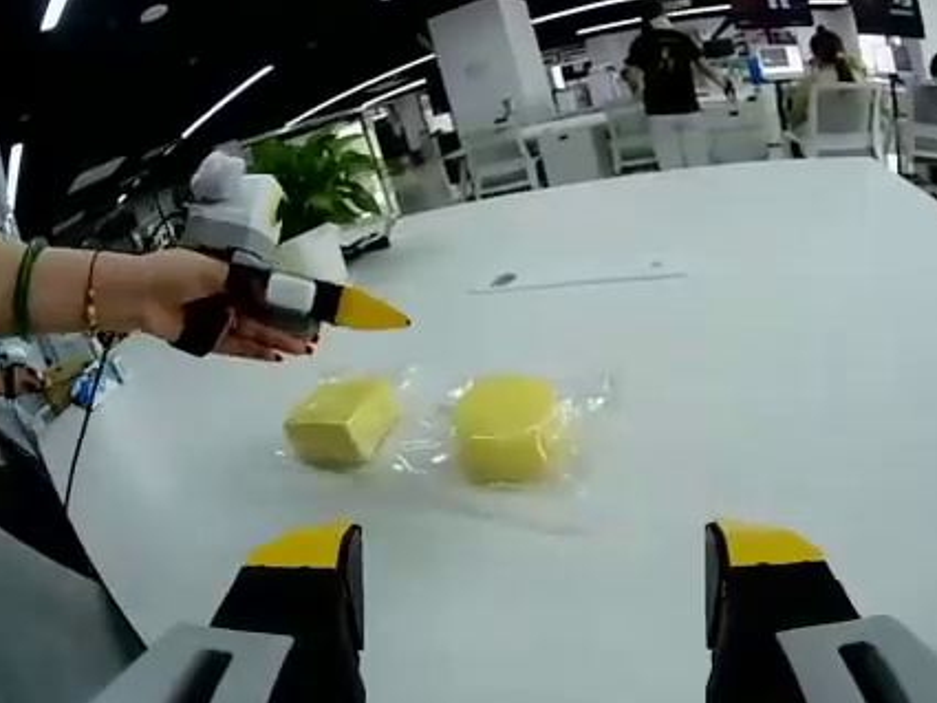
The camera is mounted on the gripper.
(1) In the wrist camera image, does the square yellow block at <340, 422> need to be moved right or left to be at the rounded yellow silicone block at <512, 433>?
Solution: Right.
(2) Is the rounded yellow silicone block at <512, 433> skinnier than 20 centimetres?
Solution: Yes.
